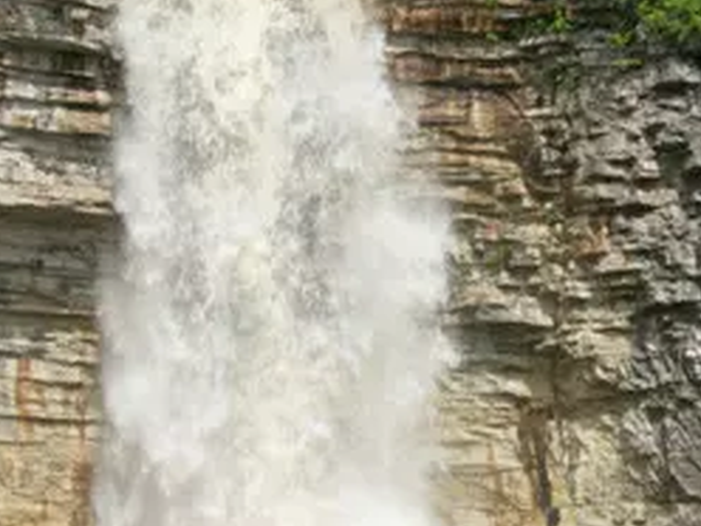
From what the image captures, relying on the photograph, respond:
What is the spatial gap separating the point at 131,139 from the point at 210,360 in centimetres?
381

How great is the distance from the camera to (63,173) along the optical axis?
72.5 feet

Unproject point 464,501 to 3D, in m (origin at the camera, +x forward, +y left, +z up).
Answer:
(22.64, -1.90, -3.95)

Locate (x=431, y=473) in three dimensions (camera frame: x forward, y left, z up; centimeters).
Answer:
(2266, -134, -348)

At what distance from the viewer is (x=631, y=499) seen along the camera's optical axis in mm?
21948

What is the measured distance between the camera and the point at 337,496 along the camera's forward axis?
2184cm

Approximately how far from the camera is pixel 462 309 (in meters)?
22.8

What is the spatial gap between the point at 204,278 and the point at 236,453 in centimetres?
284

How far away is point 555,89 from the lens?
22.9 m

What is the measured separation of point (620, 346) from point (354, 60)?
21.6 ft

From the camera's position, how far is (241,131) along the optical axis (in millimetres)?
22749

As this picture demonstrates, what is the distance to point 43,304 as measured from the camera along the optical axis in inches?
886

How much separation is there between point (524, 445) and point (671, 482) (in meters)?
2.58

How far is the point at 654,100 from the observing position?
22.0 m

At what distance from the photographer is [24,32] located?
21.9m

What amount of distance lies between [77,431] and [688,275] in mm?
10114

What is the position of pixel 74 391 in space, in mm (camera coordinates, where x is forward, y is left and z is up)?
(22617, 4435, -2079)

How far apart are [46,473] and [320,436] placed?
4.45m
